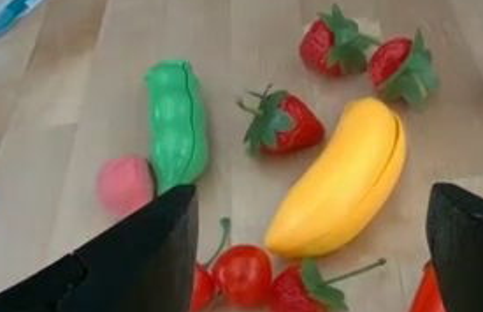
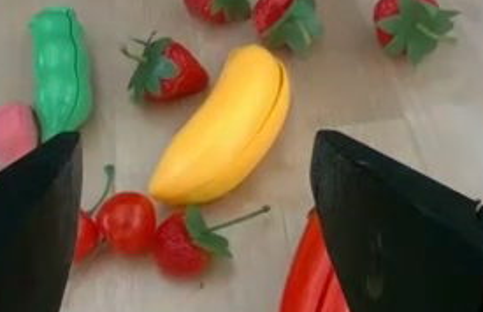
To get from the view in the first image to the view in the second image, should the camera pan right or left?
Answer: right
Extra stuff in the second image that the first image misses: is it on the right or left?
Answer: right
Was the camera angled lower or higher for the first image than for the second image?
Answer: higher
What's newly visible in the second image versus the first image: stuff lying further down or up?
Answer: down
